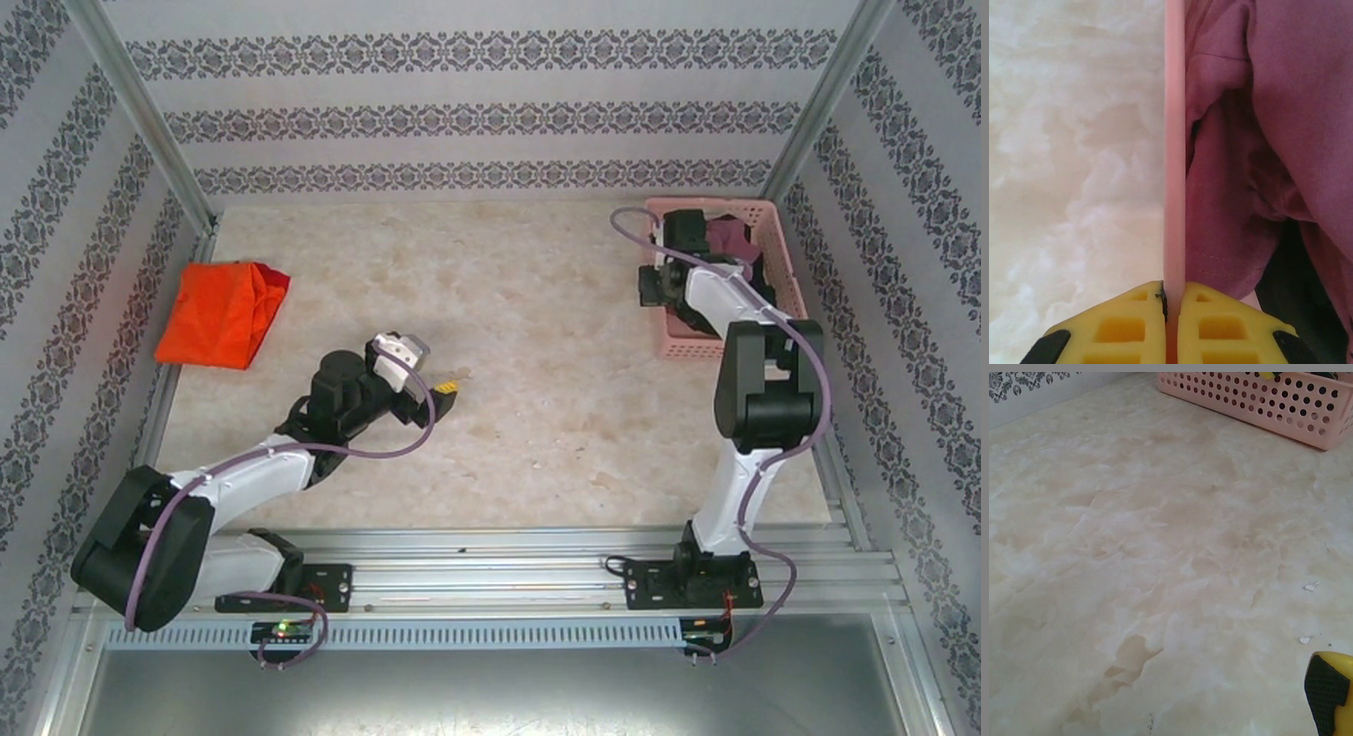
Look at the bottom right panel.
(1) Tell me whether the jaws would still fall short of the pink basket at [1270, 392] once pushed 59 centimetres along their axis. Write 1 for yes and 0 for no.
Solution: 0
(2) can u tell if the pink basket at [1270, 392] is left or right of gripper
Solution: right
